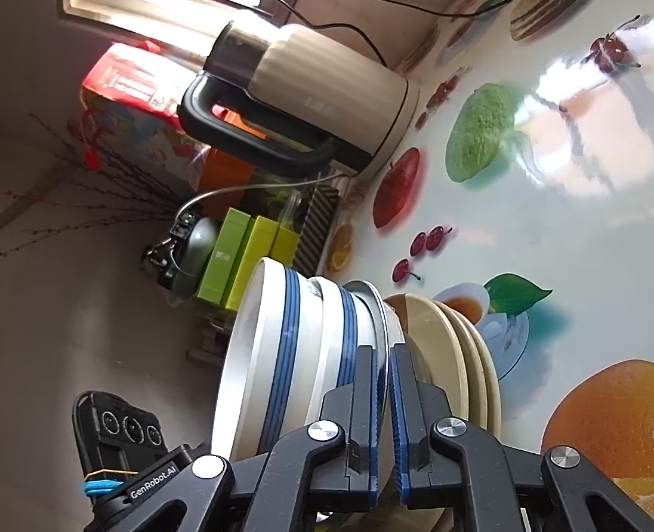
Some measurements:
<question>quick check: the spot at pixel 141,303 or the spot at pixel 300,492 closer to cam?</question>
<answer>the spot at pixel 300,492</answer>
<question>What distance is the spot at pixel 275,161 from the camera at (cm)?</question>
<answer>about 35.3 cm</answer>
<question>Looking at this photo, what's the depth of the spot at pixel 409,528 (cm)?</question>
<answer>about 12.2 cm</answer>
